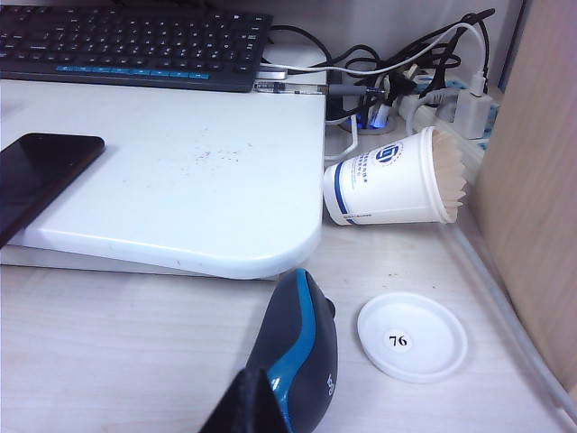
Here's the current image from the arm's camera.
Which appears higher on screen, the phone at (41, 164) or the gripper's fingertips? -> The phone at (41, 164)
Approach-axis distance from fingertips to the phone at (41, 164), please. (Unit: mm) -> Roughly 226 millimeters
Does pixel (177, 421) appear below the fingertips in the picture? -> Yes
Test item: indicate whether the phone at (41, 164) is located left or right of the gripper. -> Left
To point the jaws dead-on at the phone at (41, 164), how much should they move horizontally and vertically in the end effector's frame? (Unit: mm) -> Left: 191 millimeters; down: 51 millimeters
